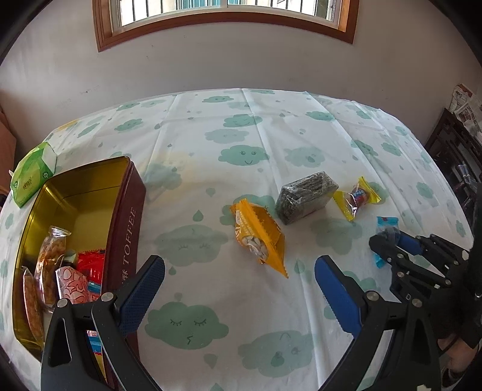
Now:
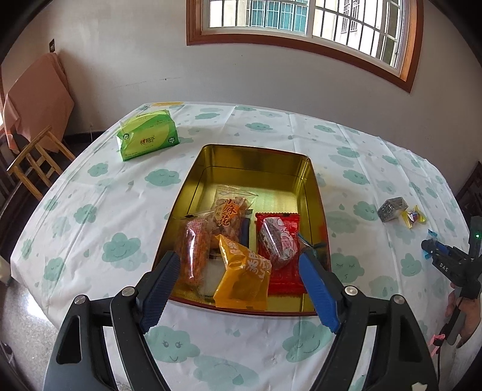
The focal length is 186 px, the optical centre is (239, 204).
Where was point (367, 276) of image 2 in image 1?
[234, 337]
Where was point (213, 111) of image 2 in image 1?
[96, 121]
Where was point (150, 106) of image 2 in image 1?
[54, 133]
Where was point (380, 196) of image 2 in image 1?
[288, 176]
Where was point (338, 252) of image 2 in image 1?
[176, 301]
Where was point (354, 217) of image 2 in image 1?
[220, 229]
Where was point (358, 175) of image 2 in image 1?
[247, 151]
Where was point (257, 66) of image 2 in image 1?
[170, 52]
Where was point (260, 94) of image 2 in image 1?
[178, 80]
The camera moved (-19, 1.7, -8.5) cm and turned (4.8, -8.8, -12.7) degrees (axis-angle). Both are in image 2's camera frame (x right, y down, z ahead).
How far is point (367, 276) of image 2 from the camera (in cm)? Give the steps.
Same point in image 1: (234, 337)
Lens distortion: too large to triangulate
Depth by eye ≈ 20.1 cm
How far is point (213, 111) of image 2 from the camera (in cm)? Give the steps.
Same point in image 1: (96, 121)
Lens distortion: too large to triangulate
Depth by eye ≈ 50.4 cm
